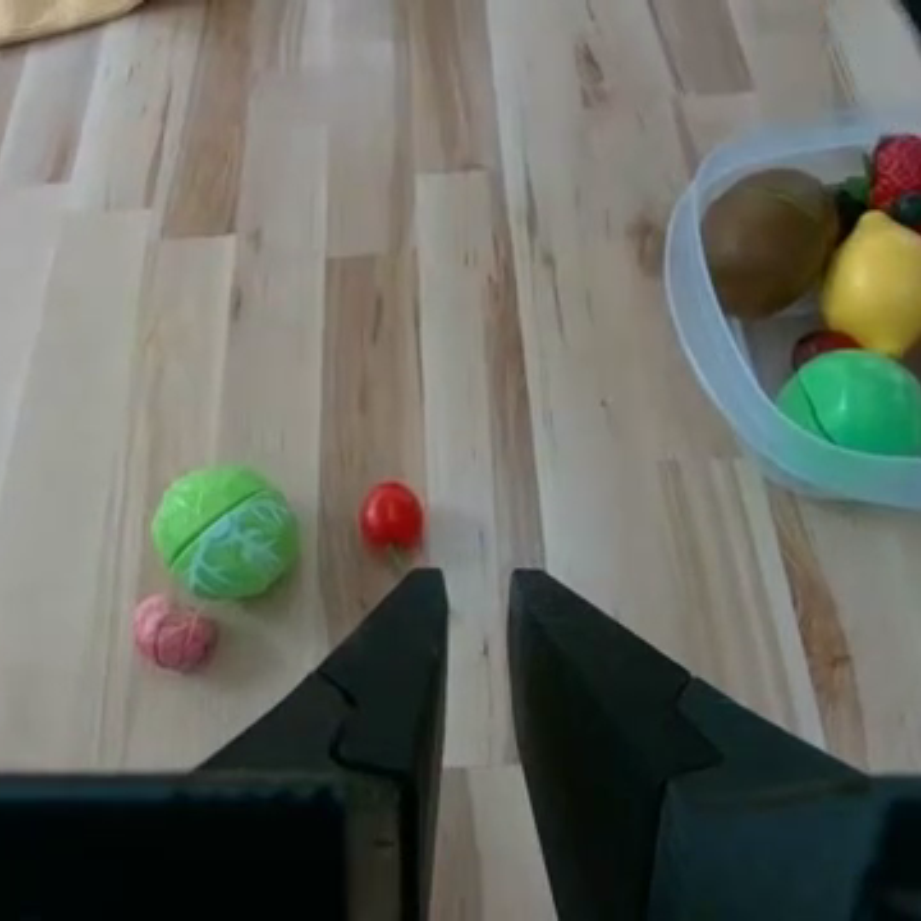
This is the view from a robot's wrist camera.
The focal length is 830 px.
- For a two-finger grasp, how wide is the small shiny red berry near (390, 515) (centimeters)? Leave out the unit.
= 2.3
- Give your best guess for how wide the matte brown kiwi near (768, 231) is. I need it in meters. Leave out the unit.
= 0.052
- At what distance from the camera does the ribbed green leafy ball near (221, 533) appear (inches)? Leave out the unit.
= 11.0
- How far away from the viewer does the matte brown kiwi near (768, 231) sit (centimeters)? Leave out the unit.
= 31.4
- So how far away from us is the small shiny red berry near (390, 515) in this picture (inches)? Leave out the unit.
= 11.8
